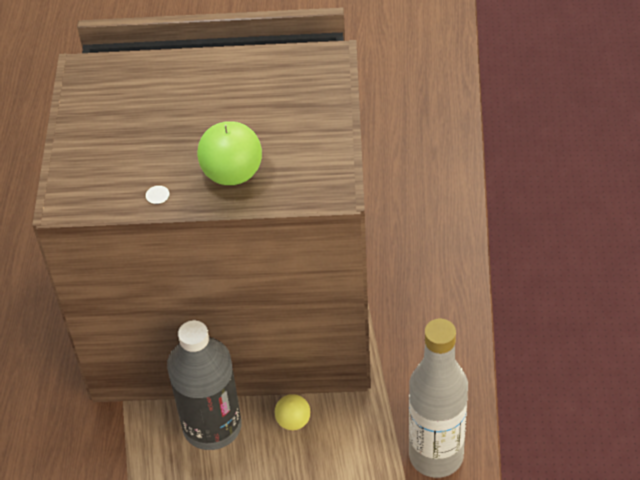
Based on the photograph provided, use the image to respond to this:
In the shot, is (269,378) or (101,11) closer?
(269,378)

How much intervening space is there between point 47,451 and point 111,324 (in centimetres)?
18.6

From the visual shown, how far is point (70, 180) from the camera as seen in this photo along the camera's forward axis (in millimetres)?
1357

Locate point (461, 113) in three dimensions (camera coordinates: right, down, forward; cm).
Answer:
(19.1, -17.0, 182.5)

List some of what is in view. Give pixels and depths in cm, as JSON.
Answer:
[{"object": "ball", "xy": [292, 412], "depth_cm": 149.4}, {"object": "bottle", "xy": [437, 404], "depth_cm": 136.6}]

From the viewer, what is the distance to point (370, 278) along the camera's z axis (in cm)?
165.4

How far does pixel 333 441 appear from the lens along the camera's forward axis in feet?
4.95

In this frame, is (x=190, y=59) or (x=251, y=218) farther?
(x=190, y=59)

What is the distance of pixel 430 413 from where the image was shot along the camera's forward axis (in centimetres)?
137.8

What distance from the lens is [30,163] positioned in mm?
1806

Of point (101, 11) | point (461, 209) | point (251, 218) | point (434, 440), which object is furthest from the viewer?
point (101, 11)

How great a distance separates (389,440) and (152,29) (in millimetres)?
531

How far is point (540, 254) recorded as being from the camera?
2.57 metres

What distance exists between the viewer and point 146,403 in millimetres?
1554

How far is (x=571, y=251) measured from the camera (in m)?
2.57

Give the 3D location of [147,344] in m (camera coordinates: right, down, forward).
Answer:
(-0.187, 0.114, 1.472)

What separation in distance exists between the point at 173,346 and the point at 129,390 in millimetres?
103

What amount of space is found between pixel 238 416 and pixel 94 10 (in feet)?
2.51
